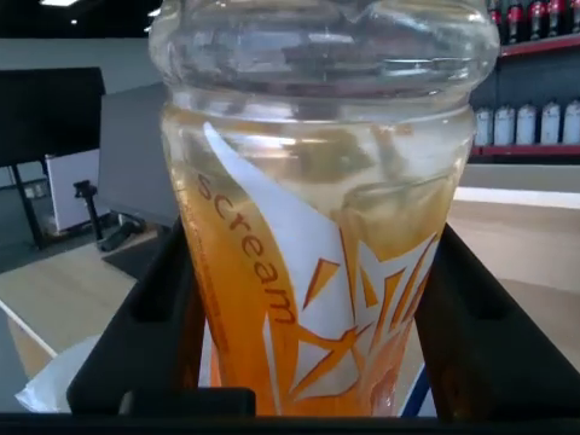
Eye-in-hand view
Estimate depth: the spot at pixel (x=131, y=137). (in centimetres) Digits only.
77.4
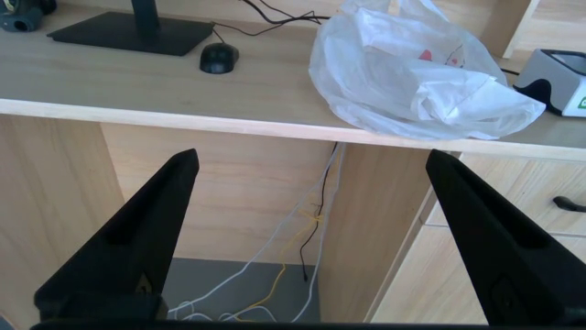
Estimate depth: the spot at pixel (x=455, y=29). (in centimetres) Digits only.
45.1
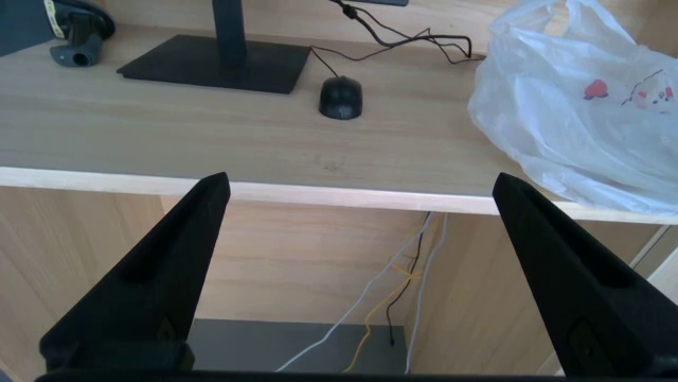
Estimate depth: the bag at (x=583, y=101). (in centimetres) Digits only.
27.3
